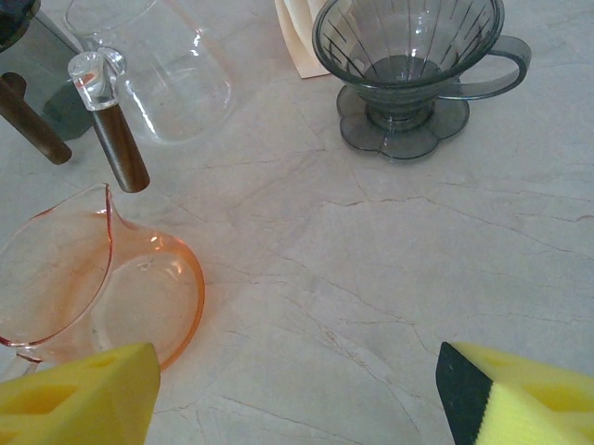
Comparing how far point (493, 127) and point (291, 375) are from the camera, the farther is point (493, 127).
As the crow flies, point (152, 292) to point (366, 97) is 198mm.
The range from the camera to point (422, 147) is 252mm.
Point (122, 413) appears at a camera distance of 76mm.
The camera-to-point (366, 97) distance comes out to 225mm.
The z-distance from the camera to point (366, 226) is 248mm.
